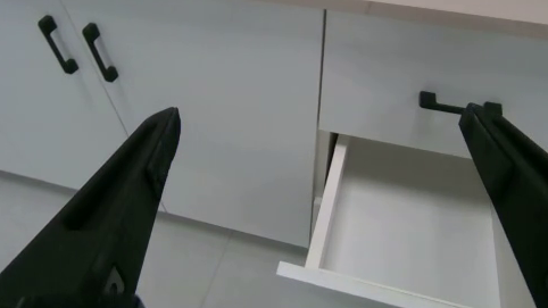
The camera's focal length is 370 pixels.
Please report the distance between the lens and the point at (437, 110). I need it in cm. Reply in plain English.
The point at (437, 110) lies at roughly 44.8 cm from the camera.
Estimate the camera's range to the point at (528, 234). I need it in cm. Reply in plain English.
The camera is separated from the point at (528, 234) by 9.1 cm.
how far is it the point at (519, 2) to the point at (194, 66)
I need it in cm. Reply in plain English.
Measured in 3D, the distance from the point at (519, 2) to the point at (194, 66) is 41.7 cm.
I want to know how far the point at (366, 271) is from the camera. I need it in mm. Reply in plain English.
The point at (366, 271) appears at a camera distance of 616 mm.
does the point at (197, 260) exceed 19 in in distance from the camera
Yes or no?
Yes.
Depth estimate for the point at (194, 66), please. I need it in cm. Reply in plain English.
The point at (194, 66) appears at a camera distance of 54.2 cm.
